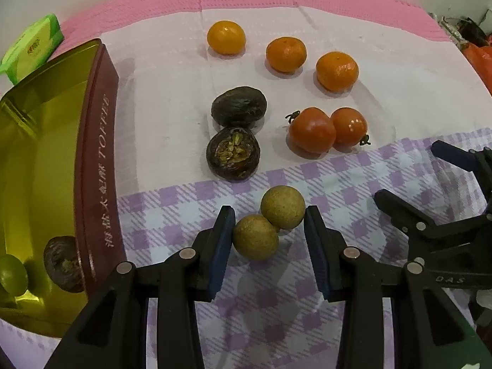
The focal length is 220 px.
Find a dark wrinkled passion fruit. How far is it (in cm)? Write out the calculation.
Pixel: (232, 152)
Opposite edges: (206, 154), (260, 154)
Size in pixels = 260 - 206 = 54 px
Real size: about 3.5 cm
Distance from the camera = focal length * real size / size in pixels = 220 * 3.5 / 54 = 14.3 cm
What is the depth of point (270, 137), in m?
0.168
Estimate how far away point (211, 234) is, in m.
0.091
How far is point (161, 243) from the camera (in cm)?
12.0
